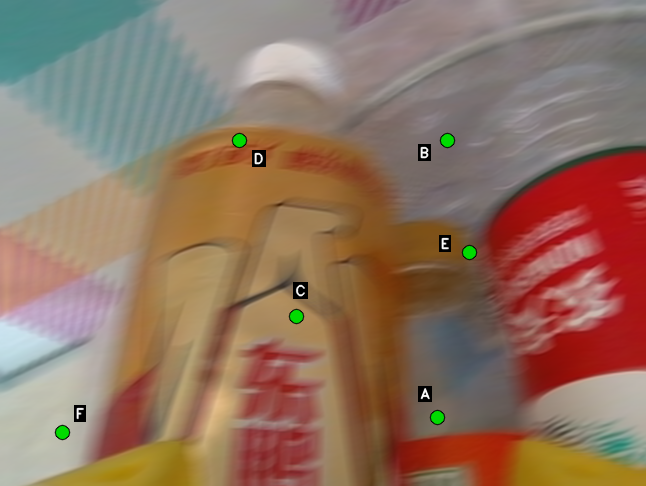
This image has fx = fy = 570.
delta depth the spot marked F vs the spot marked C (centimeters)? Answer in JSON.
{"answer_cm": 39.5}
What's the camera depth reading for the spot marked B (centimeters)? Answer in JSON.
{"answer_cm": 21.2}
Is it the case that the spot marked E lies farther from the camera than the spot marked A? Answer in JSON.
{"answer": true}
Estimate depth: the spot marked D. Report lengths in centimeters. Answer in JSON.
{"answer_cm": 13.1}
